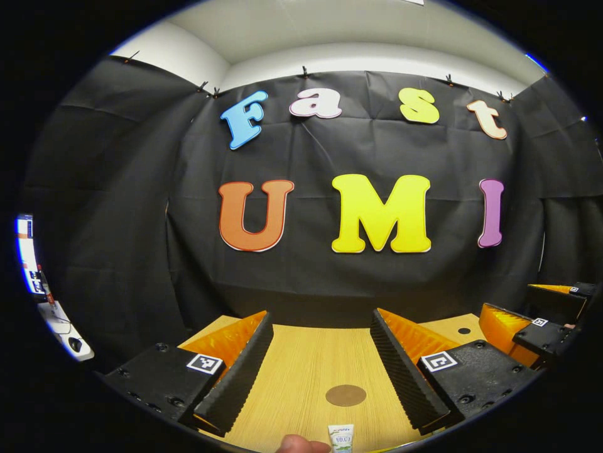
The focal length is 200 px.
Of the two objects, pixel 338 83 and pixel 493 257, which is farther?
pixel 338 83

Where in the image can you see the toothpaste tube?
(341, 438)

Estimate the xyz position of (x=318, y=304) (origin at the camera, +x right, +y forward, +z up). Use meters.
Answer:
(0.054, 0.662, -0.312)

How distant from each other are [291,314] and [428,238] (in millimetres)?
594

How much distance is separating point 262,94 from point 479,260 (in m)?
1.29

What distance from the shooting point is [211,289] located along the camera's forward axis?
71.9cm

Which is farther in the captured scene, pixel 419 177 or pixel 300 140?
pixel 300 140

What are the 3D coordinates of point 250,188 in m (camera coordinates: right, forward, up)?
(-0.196, 0.732, 0.163)

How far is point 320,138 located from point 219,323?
2.916ft

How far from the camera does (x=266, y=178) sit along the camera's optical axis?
0.73m

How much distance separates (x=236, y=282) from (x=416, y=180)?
79.6 cm

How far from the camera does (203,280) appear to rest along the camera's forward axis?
72.5 centimetres

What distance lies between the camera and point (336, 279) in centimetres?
65.9

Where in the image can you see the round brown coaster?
(345,395)

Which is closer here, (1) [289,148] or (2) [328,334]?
(2) [328,334]

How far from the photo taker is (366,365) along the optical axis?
1.353 feet

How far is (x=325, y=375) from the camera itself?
382mm

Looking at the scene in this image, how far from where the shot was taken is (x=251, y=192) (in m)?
0.73

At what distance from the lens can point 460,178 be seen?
571 mm

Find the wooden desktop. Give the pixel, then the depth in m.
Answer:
(307, 371), 0.405 m
